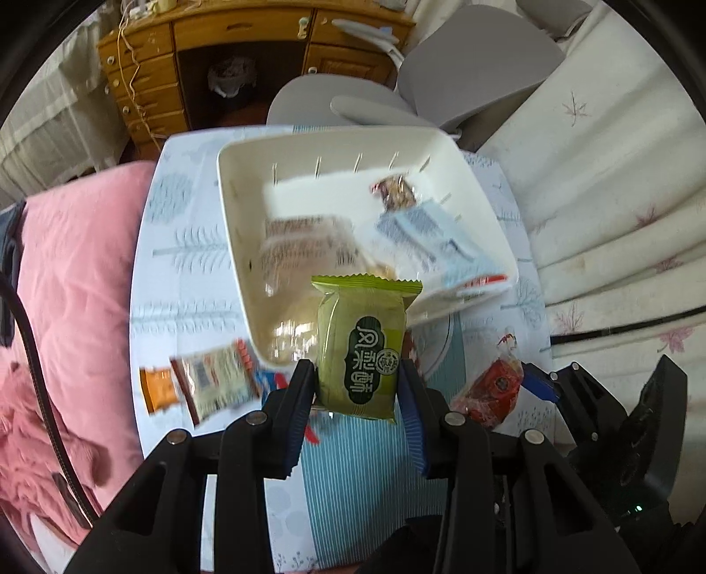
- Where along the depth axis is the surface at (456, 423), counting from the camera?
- 7.5 centimeters.
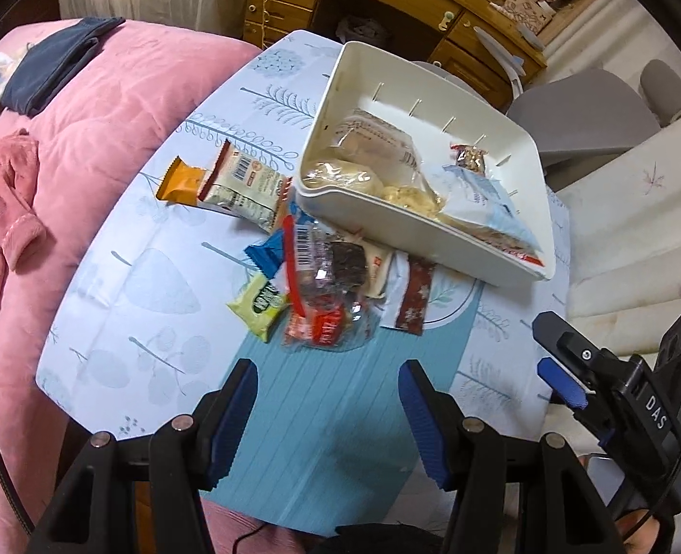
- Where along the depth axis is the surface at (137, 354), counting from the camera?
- 22.7 centimeters.
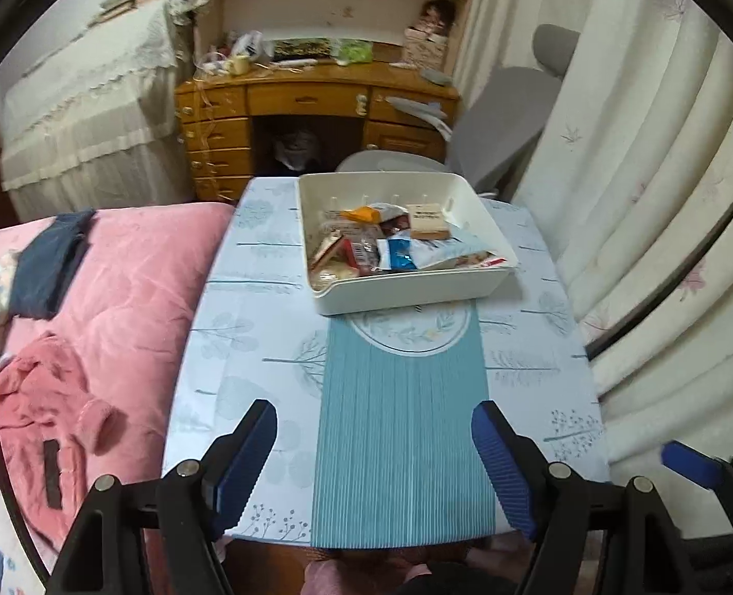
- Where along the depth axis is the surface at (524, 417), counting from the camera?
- 39.5 centimeters.
